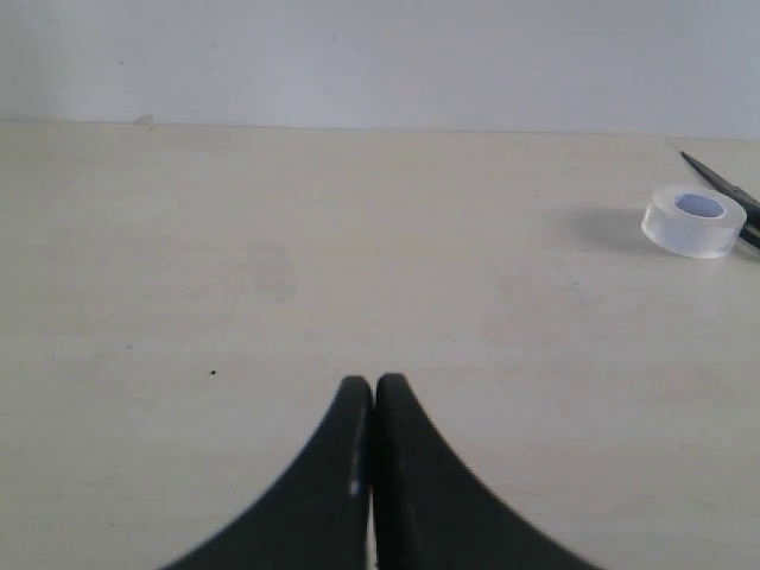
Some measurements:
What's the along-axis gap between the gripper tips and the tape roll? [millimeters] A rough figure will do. Approximately 350 millimetres.
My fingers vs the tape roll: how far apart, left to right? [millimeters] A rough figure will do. 257 millimetres to the right.
